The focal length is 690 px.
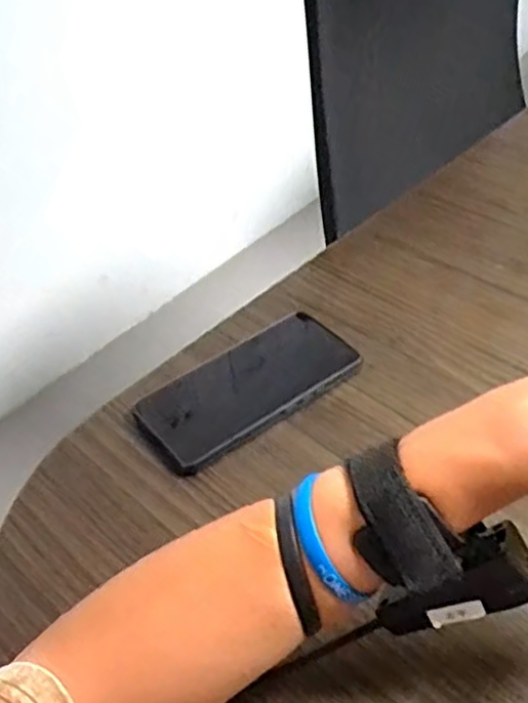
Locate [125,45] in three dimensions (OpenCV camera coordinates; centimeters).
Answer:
(-26.0, -57.3, 131.5)

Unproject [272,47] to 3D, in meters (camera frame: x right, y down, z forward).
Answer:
(0.019, -0.736, 1.711)

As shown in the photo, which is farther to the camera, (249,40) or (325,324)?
(249,40)

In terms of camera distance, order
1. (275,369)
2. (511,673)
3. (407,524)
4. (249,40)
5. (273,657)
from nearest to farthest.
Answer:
(407,524)
(273,657)
(511,673)
(275,369)
(249,40)

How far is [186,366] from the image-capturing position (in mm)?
525

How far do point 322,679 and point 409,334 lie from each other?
290 mm

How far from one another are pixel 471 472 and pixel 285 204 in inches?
74.28

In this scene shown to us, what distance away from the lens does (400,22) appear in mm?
752

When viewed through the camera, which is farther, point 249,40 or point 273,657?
point 249,40

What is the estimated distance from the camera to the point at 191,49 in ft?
4.96

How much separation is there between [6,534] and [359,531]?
27.6 cm

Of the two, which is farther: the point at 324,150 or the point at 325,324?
the point at 324,150

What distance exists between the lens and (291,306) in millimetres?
575

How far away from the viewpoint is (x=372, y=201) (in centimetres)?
78.6

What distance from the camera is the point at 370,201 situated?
78.4cm

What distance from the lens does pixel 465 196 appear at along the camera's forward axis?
68.6 centimetres

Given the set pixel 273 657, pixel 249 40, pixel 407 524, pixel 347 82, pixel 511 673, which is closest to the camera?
pixel 407 524

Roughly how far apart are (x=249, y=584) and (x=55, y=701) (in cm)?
9.5

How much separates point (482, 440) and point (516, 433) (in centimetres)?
1.2

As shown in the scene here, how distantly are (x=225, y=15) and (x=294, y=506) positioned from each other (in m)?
1.50

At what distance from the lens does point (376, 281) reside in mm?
597

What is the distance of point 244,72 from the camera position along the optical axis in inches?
66.75

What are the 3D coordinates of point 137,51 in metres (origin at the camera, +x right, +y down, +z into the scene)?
(-0.245, -0.578, 1.355)
